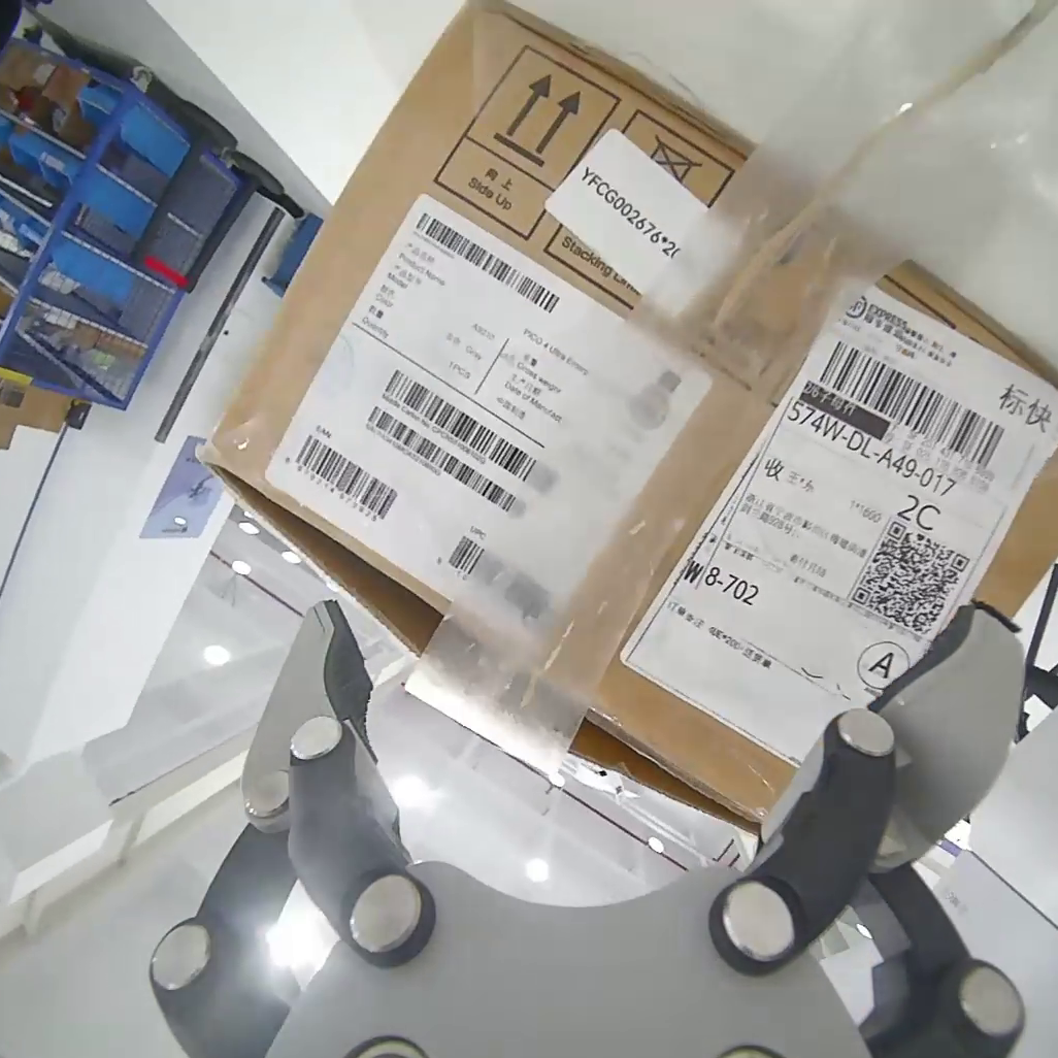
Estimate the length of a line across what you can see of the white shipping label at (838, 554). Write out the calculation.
Actual size: about 13.2 cm
Edge pixels: (732, 726), (972, 341)
Size in pixels = sqrt((972 - 732)^2 + (726 - 341)^2) = 454 px
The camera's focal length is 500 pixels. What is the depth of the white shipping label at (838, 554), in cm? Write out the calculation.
Distance = focal length * actual size / size in pixels = 500 * 13.2 / 454 = 14.5 cm
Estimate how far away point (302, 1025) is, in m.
0.051
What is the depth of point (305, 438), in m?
0.150
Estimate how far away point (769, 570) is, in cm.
14.5
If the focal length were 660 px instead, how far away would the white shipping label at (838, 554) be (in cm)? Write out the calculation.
Distance = focal length * actual size / size in pixels = 660 * 13.2 / 454 = 19.2 cm
